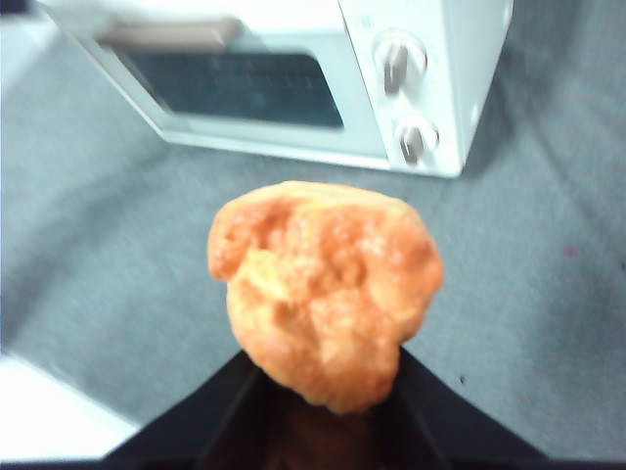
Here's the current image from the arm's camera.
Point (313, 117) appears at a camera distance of 40.0 centimetres.
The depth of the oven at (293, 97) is 38.6 centimetres.
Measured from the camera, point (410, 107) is 32.8 centimetres away.
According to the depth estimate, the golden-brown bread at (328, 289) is 8.4 centimetres from the camera.
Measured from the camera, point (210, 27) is 31.4 centimetres away.
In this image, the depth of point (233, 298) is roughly 8.8 centimetres.
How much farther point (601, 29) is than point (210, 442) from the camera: 37.5 centimetres.
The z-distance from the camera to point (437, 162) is 37.5 centimetres.
